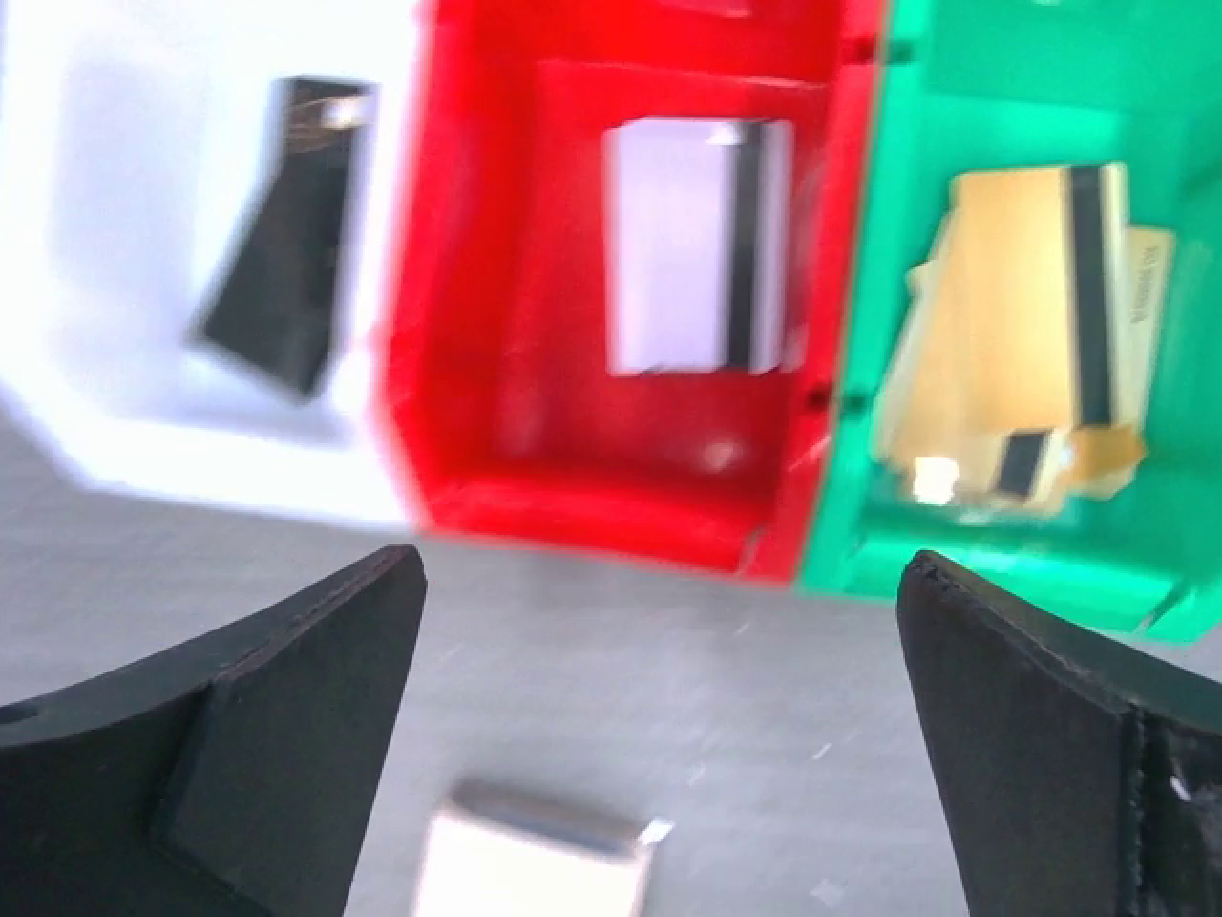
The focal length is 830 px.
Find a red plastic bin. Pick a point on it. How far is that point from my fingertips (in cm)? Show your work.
Where the fingertips would meet: at (653, 569), depth ≈ 14.9 cm
Red plastic bin: at (648, 467), depth ≈ 29.0 cm
Forward = object depth − fingertip depth = 29.0 − 14.9 = 14.1 cm
Right of the fingertips ≈ -0.5 cm
Down from the fingertips ≈ -1.9 cm
Distance = √(forward² + right² + down²) = √(14.1² + (-0.5)² + (-1.9)²) = 14.2 cm
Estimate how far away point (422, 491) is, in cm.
24.3
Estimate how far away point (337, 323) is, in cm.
29.9
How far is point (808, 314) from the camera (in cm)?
21.0
